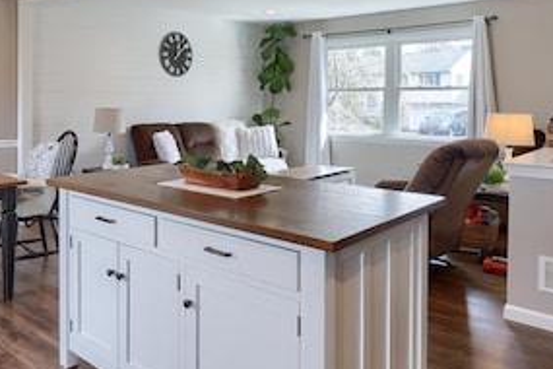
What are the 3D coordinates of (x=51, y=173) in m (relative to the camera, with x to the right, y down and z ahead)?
(-1.88, -0.08, 4.09)

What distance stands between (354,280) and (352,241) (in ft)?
0.69

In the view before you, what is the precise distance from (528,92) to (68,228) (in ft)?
17.3

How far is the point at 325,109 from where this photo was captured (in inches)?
295

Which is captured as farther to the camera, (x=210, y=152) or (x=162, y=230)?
(x=210, y=152)

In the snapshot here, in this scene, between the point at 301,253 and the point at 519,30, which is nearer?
the point at 301,253

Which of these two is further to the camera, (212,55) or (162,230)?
(212,55)

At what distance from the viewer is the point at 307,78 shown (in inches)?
298

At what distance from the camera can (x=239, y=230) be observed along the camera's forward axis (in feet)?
5.71

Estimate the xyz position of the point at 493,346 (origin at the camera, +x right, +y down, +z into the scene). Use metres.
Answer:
(1.09, 0.82, 3.19)

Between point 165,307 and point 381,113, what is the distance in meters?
5.56

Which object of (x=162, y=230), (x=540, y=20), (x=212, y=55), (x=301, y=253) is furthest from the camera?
(x=212, y=55)

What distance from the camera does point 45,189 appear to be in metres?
4.78

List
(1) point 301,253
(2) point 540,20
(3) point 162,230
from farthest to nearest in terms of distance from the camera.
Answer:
(2) point 540,20 > (3) point 162,230 > (1) point 301,253

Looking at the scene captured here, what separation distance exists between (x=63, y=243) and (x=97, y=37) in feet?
12.2

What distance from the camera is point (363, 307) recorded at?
1841mm

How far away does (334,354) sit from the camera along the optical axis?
1685 millimetres

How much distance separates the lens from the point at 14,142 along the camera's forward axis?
478 centimetres

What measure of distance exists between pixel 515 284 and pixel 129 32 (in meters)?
4.53

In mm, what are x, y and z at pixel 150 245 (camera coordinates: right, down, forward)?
(-510, 238, 2055)

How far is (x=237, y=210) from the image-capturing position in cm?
188

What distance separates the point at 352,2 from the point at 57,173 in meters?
3.85

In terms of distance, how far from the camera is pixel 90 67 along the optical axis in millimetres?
5465
